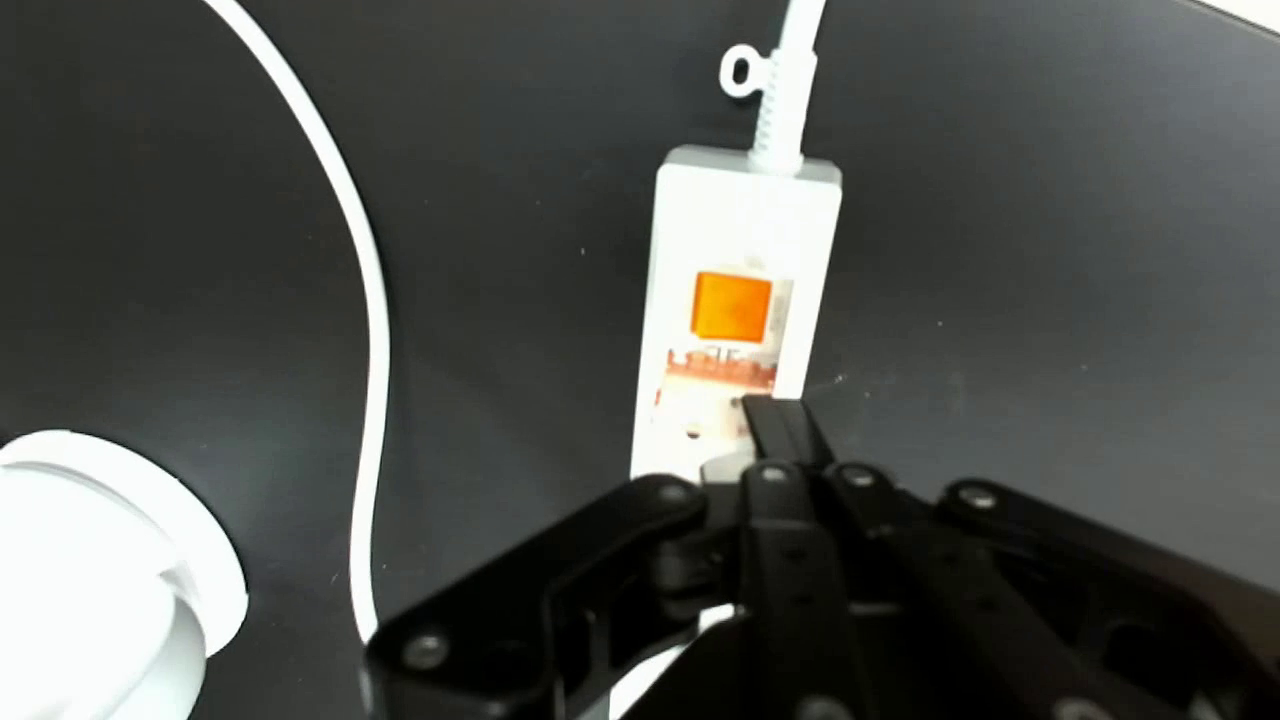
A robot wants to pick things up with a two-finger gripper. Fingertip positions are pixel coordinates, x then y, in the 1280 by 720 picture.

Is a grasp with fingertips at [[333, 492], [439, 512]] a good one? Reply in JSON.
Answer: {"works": true}

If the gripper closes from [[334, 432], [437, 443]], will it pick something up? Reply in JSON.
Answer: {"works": true}

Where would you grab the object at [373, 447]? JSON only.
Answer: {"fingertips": [[351, 435], [417, 447]]}

